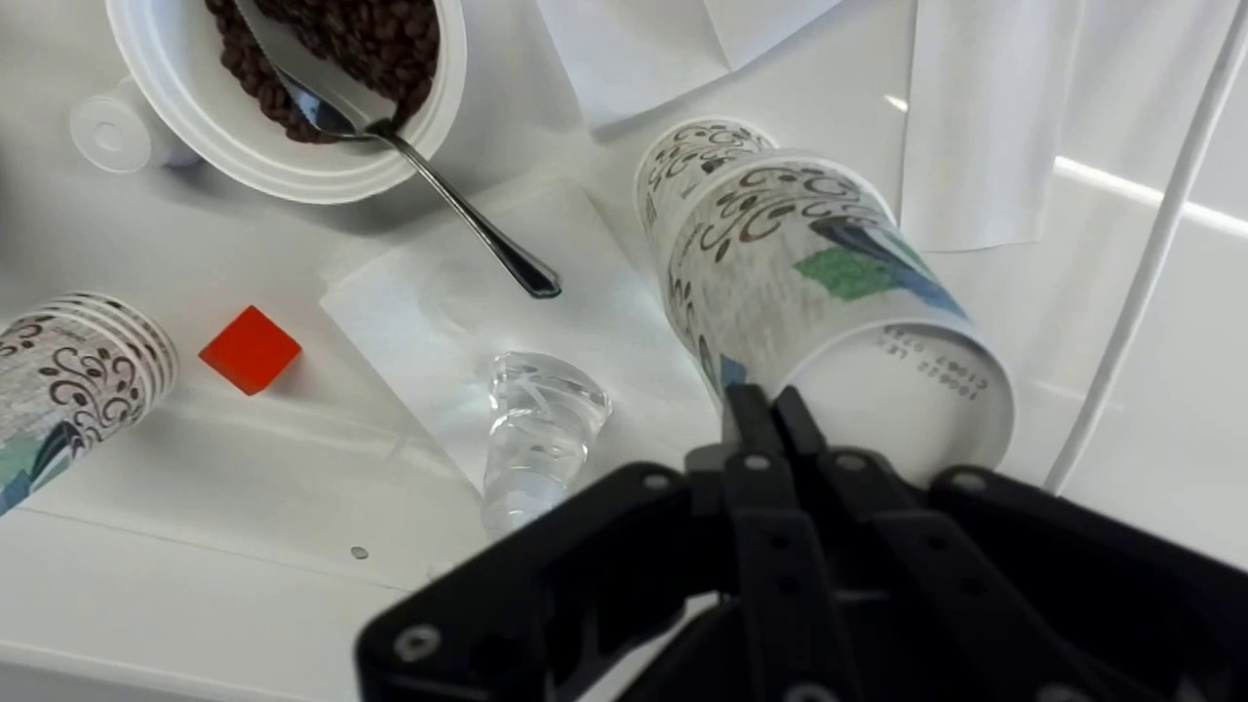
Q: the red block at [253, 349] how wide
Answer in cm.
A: 4.0
